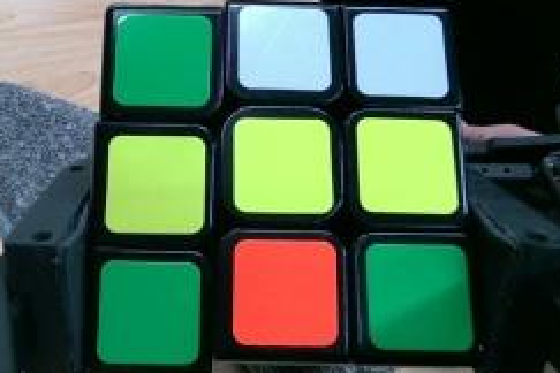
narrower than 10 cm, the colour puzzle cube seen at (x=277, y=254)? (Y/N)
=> Y
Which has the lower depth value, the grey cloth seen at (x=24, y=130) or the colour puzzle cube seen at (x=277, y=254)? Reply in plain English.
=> Of the grey cloth seen at (x=24, y=130) and the colour puzzle cube seen at (x=277, y=254), the one in front from the camera's view is the colour puzzle cube.
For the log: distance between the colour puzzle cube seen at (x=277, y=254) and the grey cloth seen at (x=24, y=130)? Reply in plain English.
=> distance from the colour puzzle cube seen at (x=277, y=254) to the grey cloth seen at (x=24, y=130) is roughly 19 cm
